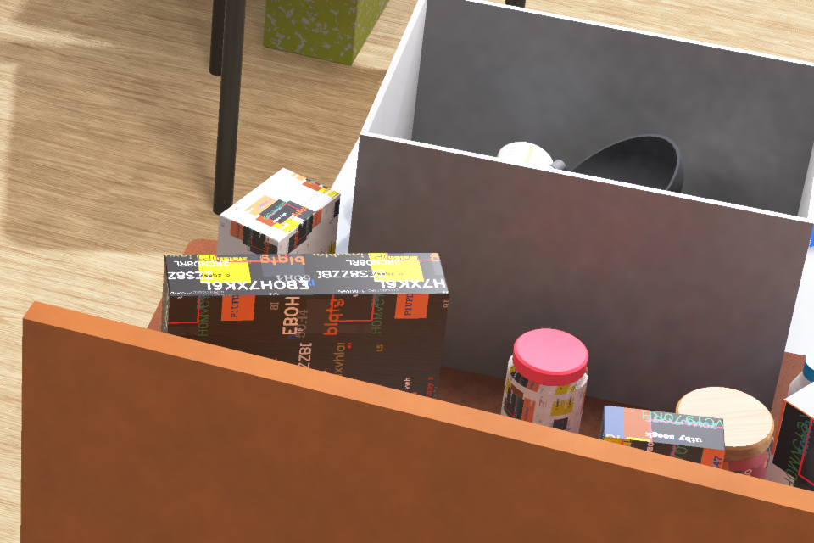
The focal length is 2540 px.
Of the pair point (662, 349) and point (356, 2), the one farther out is point (356, 2).
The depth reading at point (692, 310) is 2.14 m.
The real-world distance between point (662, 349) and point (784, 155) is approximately 0.27 m.
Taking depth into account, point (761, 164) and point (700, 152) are 0.06 m apart.
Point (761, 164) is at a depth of 2.34 m.
